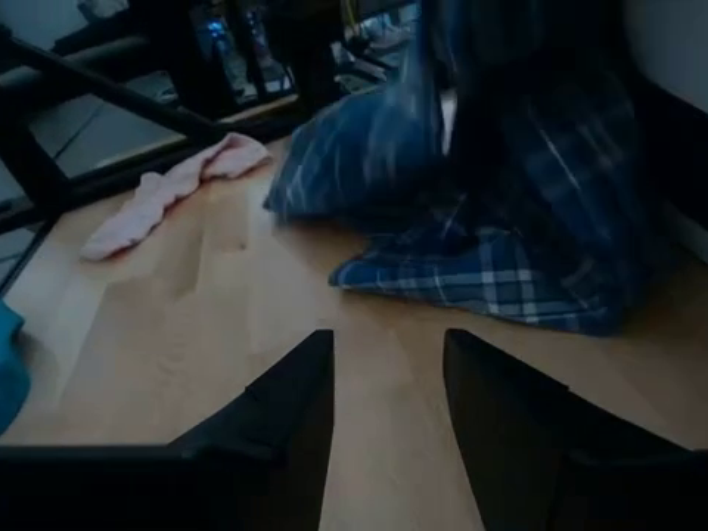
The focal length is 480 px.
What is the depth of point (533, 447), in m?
0.065
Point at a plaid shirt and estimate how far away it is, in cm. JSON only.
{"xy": [505, 221], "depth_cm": 29.8}
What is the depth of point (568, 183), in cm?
25.0
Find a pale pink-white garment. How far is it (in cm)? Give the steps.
Location: (239, 154)
Edges: (84, 245), (250, 139)
Apparent size = √((250 - 84)² + (245 - 139)²) = 197 px
Real size ≈ 21.2 cm
Depth = focal length · real size / apparent size = 480 · 21.2 / 197 = 51.7 cm
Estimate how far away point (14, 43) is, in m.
0.508
